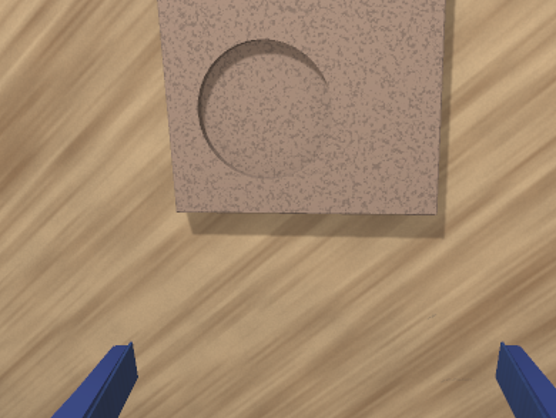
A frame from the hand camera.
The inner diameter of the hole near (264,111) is 1.8 inches.
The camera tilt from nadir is 18°.
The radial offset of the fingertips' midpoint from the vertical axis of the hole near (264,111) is 2.5 inches.
